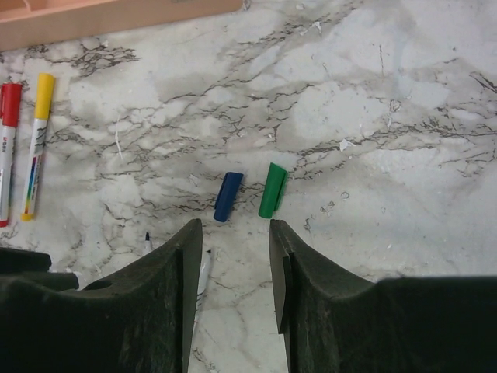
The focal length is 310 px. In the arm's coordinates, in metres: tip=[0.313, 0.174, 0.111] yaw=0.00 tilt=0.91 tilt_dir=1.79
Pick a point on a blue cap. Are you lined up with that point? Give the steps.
Blue cap: pixel (231, 182)
Where the gripper would land if lowered vertically: (270, 211)
Offset right in the image ≈ -0.030 m
Offset up in the image ≈ 0.022 m
Image right, in the arm's axes = (cos(yaw), sin(yaw)) = (cos(0.00), sin(0.00)) = (1.000, 0.000)
Image up, in the arm's axes = (-sin(yaw), cos(yaw)) = (0.000, 1.000)
Move = offset right × image right + offset up × image up = -0.030 × (1.000, 0.000) + 0.022 × (0.000, 1.000) = (-0.030, 0.022) m
New position = tip + move = (0.313, 0.174) + (-0.030, 0.022) = (0.283, 0.196) m
Distance to move = √((-0.030)² + 0.022²) = 0.037 m
Lined up (within 0.02 m)? 0.037 ≥ 0.02, so no
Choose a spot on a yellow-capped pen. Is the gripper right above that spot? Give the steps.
Yellow-capped pen: pixel (45, 79)
Where the gripper would land if lowered vertically: (270, 211)
Offset right in the image ≈ -0.207 m
Offset up in the image ≈ 0.119 m
Image right, in the arm's axes = (cos(yaw), sin(yaw)) = (cos(0.00), sin(0.00)) = (1.000, 0.000)
Image up, in the arm's axes = (-sin(yaw), cos(yaw)) = (0.000, 1.000)
Move = offset right × image right + offset up × image up = -0.207 × (1.000, 0.000) + 0.119 × (0.000, 1.000) = (-0.207, 0.119) m
New position = tip + move = (0.313, 0.174) + (-0.207, 0.119) = (0.106, 0.293) m
Distance to move = √((-0.207)² + 0.119²) = 0.239 m
Lined up (within 0.02 m)? 0.239 ≥ 0.02, so no
